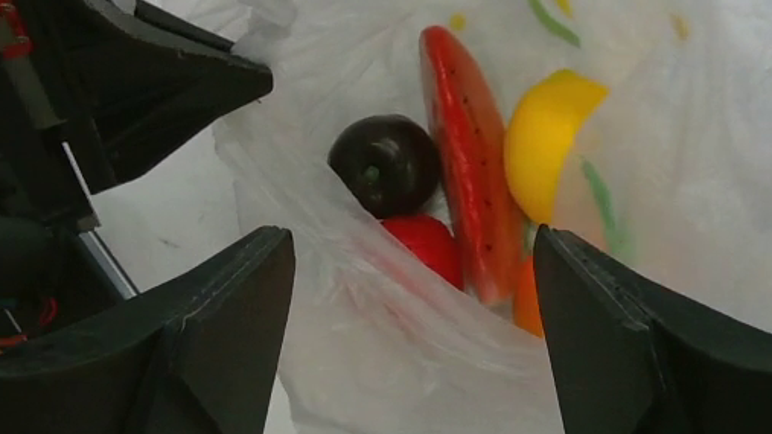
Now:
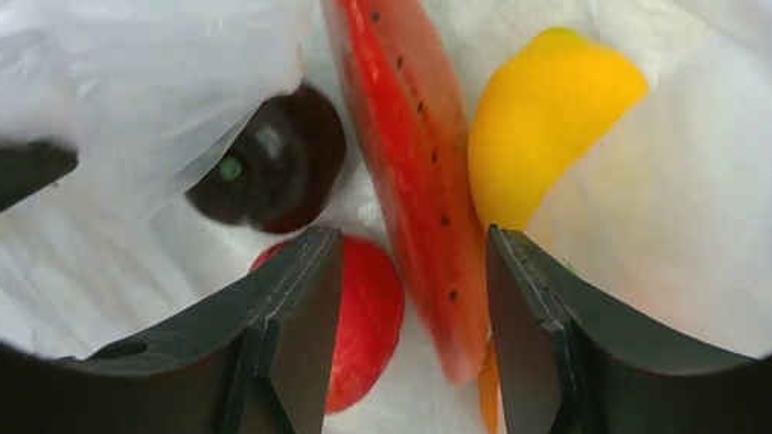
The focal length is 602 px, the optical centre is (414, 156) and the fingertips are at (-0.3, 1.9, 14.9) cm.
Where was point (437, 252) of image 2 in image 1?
[483, 222]
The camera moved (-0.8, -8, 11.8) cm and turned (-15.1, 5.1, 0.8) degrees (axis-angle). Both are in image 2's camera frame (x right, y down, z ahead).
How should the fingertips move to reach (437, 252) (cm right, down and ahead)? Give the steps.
Match in image 1: (483, 222)
Lens distortion: small
Corrected for the turn = (483, 222) rotated by (15.1, -5.1, -0.8) degrees = (429, 62)
Parallax in y = 62 − 252 = -190 px
Pixels from centre = 62 − 156 = -94 px
Depth = (focal length × move down − pixels from centre × move ahead) / parallax = (602 × (-8) − (-94) × 11.8) / (-190) = (-4816 − (-1109.2)) / (-190) = -3706.8 / (-190) = 19.5 cm
Right of the camera = (x − centre x) × depth / focal length = (437 − 414) × 19.5 / 602 = 0.7 cm
Down from the camera = (y − centre y) × depth / focal length = (252 − 156) × 19.5 / 602 = 3.1 cm
Offset = (right, down, depth) − fingertips = (0.7, 3.1, 19.5) − (-0.3, 1.9, 14.9) = (1.0, 1.2, 4.6) cm
Between the fingers? no
